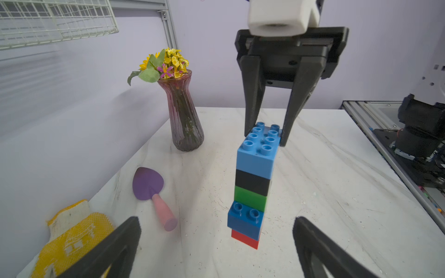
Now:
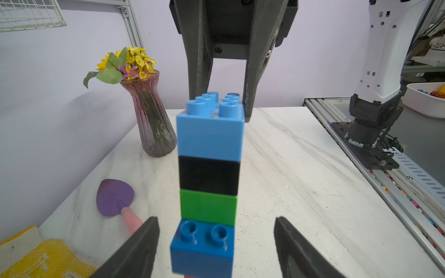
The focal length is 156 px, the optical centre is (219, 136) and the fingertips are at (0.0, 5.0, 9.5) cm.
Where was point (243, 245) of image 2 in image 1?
[263, 246]
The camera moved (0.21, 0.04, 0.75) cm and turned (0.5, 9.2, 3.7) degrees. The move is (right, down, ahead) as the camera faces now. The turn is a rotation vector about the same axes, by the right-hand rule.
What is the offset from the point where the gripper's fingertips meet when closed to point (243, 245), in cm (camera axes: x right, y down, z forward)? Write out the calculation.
Match in image 1: (263, 246)
Lens distortion: small
With the camera's turn undone = (263, 246) rotated by (-0.5, -9.2, -3.7) degrees = (244, 242)
Parallax in y = 242 − 245 = -3 px, too small to triangulate
Estimated depth ≈ 27.2 cm
Right of the camera ≈ 4.1 cm
Down from the camera ≈ 17.7 cm
Offset = (right, down, depth) − fingertips = (4.1, 17.7, 27.2) − (0.0, 5.0, 9.5) = (4.1, 12.7, 17.7) cm
Between the fingers? no
